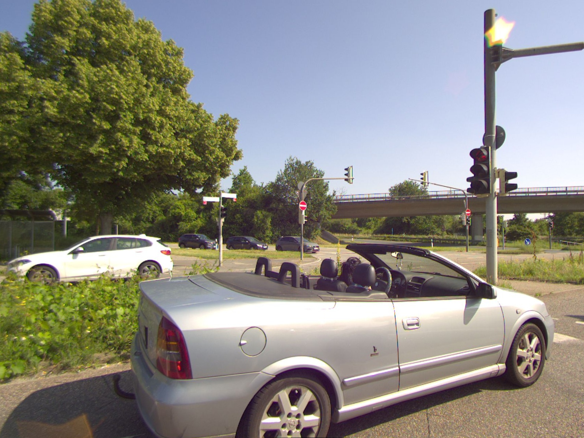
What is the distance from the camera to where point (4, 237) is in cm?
2367

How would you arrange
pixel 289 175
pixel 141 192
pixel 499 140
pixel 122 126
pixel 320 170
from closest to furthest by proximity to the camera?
1. pixel 499 140
2. pixel 122 126
3. pixel 141 192
4. pixel 289 175
5. pixel 320 170

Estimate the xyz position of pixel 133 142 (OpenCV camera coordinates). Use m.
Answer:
(-7.27, -3.40, 16.98)

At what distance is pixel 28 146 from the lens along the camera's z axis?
1799cm

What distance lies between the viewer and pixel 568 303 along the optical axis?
6715 millimetres

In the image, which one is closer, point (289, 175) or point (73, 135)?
point (73, 135)

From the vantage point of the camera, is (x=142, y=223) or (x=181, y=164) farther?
(x=142, y=223)

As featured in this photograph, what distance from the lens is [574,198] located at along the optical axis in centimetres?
5113

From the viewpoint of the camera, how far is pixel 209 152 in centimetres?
1984

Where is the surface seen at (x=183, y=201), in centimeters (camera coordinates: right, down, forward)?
(-1666, -261, 5647)

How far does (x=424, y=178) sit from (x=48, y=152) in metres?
25.5

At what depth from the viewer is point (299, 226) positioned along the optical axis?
49997 millimetres

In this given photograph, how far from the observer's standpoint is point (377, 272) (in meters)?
4.33

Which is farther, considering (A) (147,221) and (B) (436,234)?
(B) (436,234)

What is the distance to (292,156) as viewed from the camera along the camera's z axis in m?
49.8

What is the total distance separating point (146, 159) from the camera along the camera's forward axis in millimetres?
17928

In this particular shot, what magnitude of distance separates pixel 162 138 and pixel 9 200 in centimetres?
1773

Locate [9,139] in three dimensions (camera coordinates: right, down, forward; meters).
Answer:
(-12.55, -3.40, 16.70)

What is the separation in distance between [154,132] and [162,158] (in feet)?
4.36

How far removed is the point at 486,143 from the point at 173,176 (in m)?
19.4

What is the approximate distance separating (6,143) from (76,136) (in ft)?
9.67

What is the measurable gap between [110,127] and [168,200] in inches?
1783

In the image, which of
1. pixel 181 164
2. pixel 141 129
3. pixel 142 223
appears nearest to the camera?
pixel 141 129
